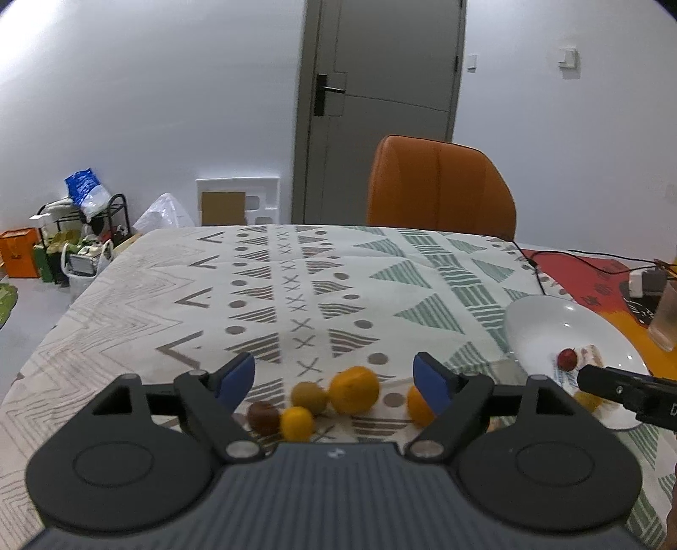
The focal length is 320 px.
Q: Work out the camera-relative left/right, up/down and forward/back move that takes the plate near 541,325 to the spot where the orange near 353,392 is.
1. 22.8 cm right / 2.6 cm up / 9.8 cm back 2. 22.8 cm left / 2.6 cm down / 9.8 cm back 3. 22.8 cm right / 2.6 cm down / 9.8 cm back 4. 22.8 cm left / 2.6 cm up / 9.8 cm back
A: 2
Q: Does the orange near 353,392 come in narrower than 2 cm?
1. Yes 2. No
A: 2
